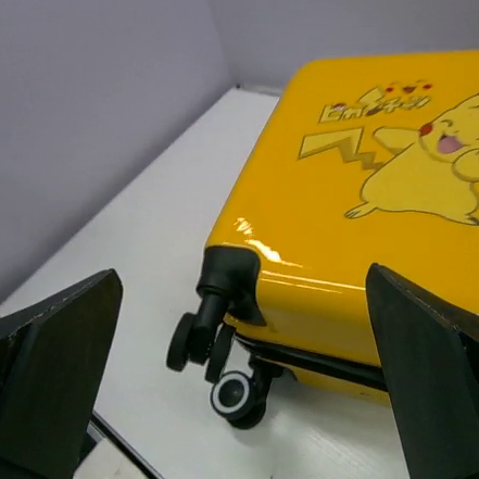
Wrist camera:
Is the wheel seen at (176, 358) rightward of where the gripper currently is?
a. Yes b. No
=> b.
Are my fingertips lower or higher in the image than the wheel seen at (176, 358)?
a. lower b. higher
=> b.
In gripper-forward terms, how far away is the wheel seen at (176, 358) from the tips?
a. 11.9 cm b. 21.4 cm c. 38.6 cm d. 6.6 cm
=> d.
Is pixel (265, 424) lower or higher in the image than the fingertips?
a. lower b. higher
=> a.
